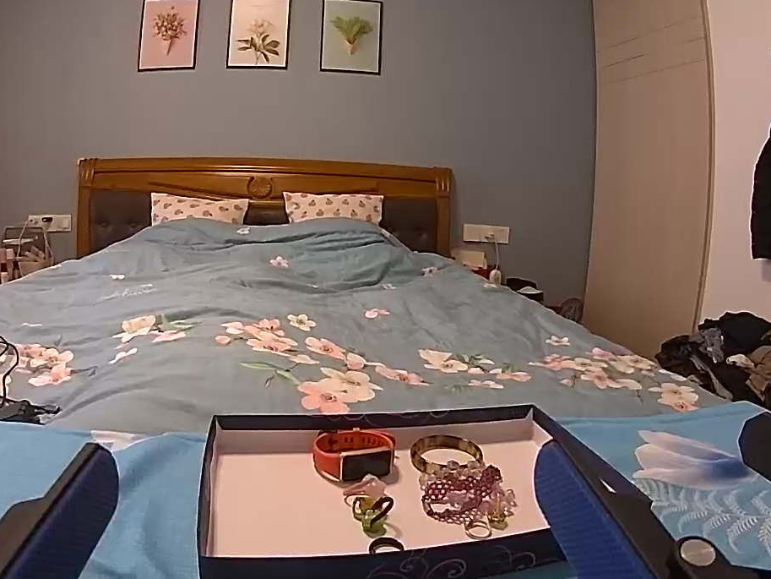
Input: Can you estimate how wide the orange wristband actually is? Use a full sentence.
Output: Edge to edge, the orange wristband spans 6.4 centimeters.
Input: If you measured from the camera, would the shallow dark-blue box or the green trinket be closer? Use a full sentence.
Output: Depth-wise, of the shallow dark-blue box and the green trinket, the nearer is the shallow dark-blue box.
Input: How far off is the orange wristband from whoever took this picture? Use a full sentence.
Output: In this image, the depth of the orange wristband is roughly 37.8 centimeters.
